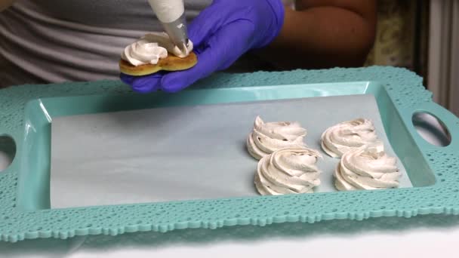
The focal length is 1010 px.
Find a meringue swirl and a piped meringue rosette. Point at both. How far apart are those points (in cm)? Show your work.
Meringue swirl: pixel (152, 49), depth ≈ 98.2 cm
Piped meringue rosette: pixel (288, 172), depth ≈ 93.4 cm
Difference in the image plane ≈ 17.4 cm
Depth difference = 98.2 − 93.4 = 4.8 cm
Distance = √(difference in the image plane² + depth difference²) = √(17.4² + 4.8²) = 18.0 cm
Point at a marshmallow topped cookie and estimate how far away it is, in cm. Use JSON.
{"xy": [155, 56], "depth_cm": 97.7}
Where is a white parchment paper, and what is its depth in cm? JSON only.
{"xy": [183, 149], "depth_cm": 101.5}
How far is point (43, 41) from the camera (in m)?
1.180
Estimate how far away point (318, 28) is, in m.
1.206
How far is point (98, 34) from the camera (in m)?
1.155
